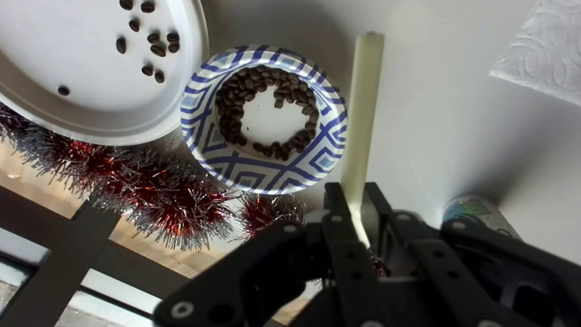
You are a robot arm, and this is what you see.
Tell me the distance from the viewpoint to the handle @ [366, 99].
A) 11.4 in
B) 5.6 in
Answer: B
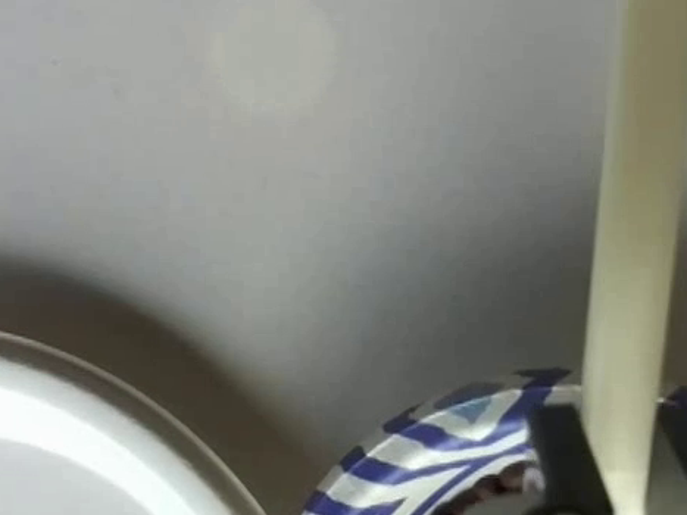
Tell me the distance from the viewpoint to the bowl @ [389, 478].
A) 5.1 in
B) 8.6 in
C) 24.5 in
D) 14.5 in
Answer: B
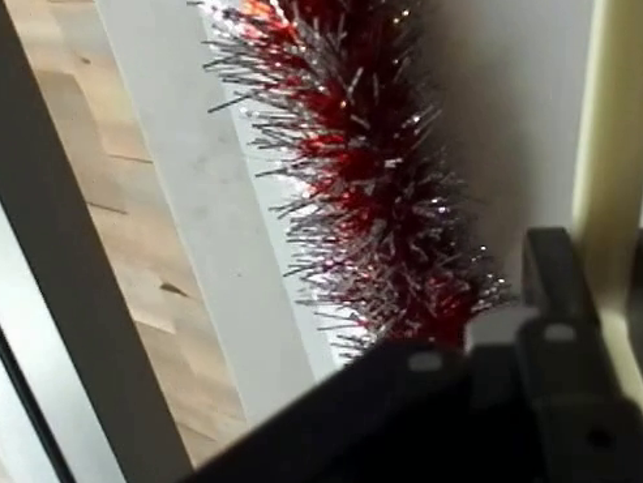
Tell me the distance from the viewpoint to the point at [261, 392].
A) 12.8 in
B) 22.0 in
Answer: B
